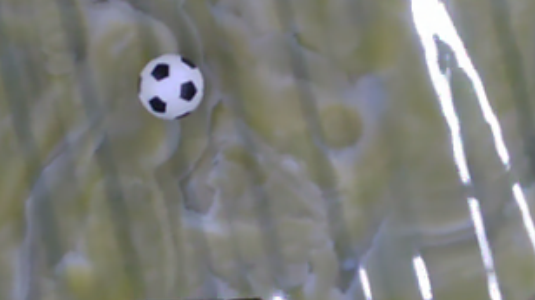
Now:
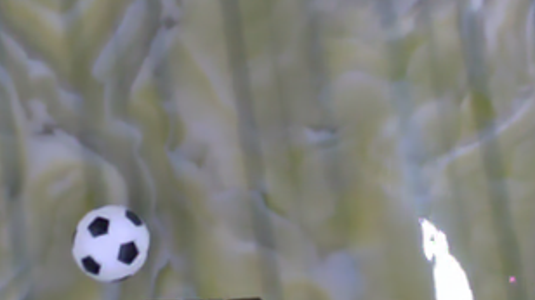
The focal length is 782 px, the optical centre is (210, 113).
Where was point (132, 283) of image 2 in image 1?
[190, 123]
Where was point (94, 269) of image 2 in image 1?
[161, 108]
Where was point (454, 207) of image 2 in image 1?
[462, 26]
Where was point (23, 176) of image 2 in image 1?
[86, 39]
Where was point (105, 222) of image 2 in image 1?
[165, 67]
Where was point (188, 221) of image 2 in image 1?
[233, 63]
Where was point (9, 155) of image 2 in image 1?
[71, 22]
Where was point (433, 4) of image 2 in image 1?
out of view
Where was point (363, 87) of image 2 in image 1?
out of view
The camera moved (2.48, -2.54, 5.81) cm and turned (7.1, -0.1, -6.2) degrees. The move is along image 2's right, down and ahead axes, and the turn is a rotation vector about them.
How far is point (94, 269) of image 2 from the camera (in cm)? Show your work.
Same point in image 1: (161, 108)
Lens distortion: small
With the camera's turn undone = (161, 108) rotated by (-7.1, 0.1, 6.2) degrees = (158, 200)
Parallax in y = 200 - 269 = -69 px
Pixels from centre = 200 - 113 = 87 px
Depth = (focal length × move down - pixels from centre × move ahead) / parallax = (782 × (-2.54) - 87 × 5.81) / (-69) = (-1986.28 - 505.47) / (-69) = -2491.75 / (-69) = 36.1 cm
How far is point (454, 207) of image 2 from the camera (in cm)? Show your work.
Same point in image 1: (462, 26)
Lens distortion: small
With the camera's turn undone = (462, 26) rotated by (-7.1, 0.1, 6.2) degrees = (465, 151)
Parallax in y = 151 - 207 = -56 px
Pixels from centre = 151 - 113 = 38 px
Depth = (focal length × move down - pixels from centre × move ahead) / parallax = (782 × (-2.54) - 38 × 5.81) / (-56) = (-1986.28 - 220.78) / (-56) = -2207.06 / (-56) = 39.4 cm
